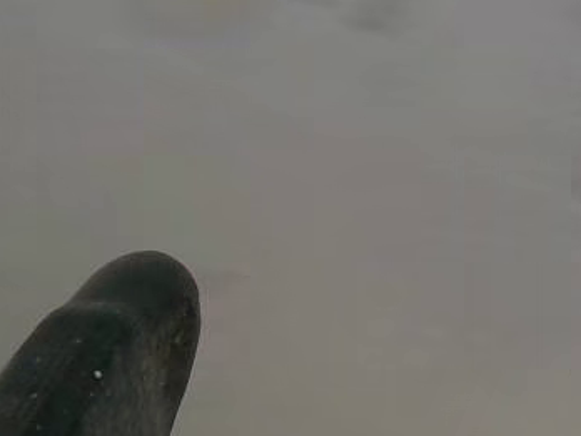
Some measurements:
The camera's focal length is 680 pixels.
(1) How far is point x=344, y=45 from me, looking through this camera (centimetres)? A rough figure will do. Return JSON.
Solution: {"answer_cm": 35}
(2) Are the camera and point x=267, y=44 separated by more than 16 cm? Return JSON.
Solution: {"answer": true}
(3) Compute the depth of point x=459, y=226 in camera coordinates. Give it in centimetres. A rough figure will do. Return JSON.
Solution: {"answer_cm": 36}
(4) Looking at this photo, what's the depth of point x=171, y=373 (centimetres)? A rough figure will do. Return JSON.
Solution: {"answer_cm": 9}
